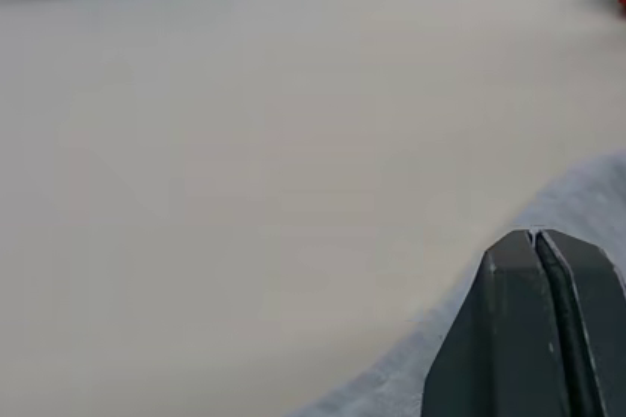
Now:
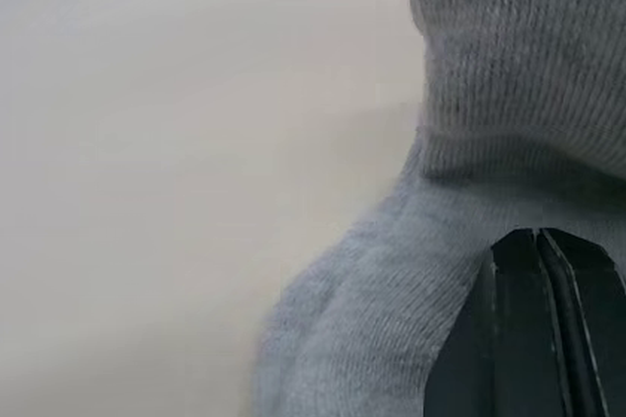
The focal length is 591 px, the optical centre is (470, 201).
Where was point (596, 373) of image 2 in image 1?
on the gripper
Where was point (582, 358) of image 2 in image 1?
on the gripper
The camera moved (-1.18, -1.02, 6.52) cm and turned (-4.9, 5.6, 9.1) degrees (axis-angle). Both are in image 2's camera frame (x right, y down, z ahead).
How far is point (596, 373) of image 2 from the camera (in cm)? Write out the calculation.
Match in image 1: it moves with the camera, so can't triangulate
Estimated depth ≈ 6.2 cm
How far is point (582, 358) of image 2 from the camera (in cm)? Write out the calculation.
Match in image 1: it moves with the camera, so can't triangulate
Estimated depth ≈ 6.4 cm
